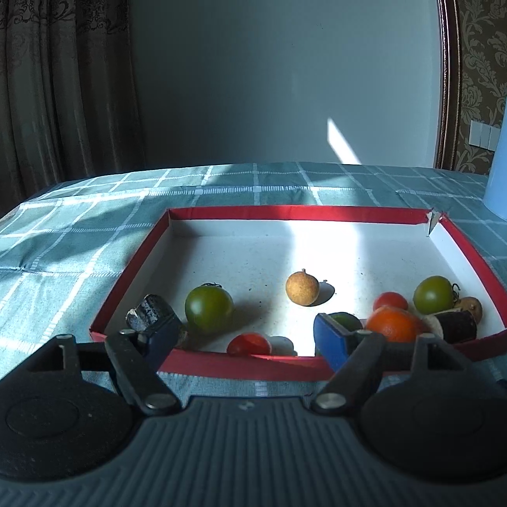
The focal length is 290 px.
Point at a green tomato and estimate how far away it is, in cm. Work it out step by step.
Location: (210, 307)
Endpoints: (203, 284), (215, 332)
Size in the image = sqrt((215 - 203)^2 + (332 - 284)^2) = 49 px
Physical size ≈ 3.4 cm
Depth = focal length * physical size / size in the image = 290 * 3.4 / 49 = 20.1 cm
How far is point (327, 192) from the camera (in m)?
0.429
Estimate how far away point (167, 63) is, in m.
0.985
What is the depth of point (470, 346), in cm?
13.7
